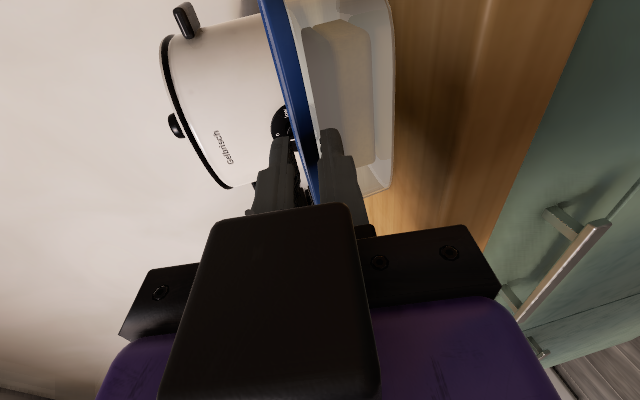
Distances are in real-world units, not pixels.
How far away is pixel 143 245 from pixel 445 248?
3.431 ft

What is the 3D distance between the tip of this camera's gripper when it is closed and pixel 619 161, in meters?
0.231

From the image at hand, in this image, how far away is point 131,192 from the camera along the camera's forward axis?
0.753m

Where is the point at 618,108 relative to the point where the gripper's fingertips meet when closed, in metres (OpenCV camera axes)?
(0.186, -0.027, 0.003)

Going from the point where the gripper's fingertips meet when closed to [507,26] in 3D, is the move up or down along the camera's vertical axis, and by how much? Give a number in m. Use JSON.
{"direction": "up", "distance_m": 0.026}

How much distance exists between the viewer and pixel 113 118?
619 millimetres

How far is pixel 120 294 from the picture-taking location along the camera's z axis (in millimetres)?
1026

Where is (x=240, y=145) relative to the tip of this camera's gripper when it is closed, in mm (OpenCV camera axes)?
(-102, -47, 204)

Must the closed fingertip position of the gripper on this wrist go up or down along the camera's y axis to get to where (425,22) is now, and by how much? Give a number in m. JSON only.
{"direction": "up", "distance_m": 0.044}

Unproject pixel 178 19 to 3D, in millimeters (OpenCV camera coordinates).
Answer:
(-172, -220, 321)

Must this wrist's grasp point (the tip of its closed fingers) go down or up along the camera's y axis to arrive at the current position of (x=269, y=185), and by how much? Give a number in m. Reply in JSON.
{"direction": "down", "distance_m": 0.021}

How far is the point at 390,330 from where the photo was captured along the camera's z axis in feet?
0.183

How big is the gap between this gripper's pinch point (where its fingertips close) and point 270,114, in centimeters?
21.3

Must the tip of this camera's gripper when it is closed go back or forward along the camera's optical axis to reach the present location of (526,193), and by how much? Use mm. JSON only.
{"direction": "forward", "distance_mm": 39}

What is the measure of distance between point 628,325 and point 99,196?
4.825 ft

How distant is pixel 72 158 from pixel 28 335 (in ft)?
3.113

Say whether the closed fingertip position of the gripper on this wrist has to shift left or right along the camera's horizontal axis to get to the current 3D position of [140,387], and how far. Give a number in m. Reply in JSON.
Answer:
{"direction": "left", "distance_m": 0.032}

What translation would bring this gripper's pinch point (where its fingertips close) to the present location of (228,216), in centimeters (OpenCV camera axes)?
(-30.3, 8.4, 73.6)

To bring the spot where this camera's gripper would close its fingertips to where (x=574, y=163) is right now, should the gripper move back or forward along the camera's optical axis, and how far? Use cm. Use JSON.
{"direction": "forward", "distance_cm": 2.8}

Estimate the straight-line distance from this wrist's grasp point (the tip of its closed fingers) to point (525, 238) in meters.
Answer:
0.222
